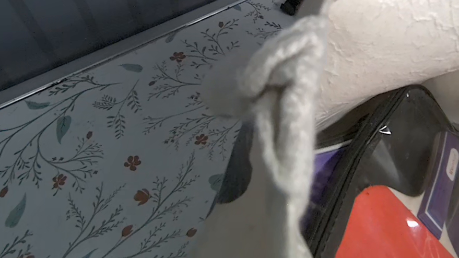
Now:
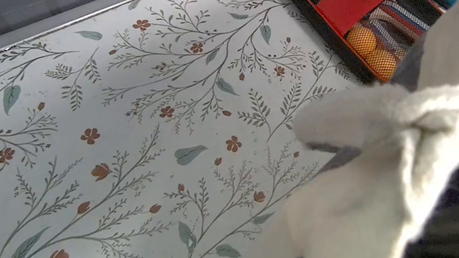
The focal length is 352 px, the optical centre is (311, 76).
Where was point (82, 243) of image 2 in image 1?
out of view
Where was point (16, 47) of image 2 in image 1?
[67, 80]
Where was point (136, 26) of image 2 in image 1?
[172, 58]
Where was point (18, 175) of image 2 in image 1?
[69, 199]
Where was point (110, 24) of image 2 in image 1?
[150, 57]
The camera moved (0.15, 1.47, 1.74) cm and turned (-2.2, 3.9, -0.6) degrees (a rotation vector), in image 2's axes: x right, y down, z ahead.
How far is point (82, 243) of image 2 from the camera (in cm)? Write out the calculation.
In image 1: out of view, so can't triangulate
Depth by eye ≈ 30.5 cm
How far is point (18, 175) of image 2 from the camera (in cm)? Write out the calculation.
In image 1: (69, 199)
Lens distortion: small, but non-square pixels can throw off triangulation
Depth by eye ≈ 32.5 cm
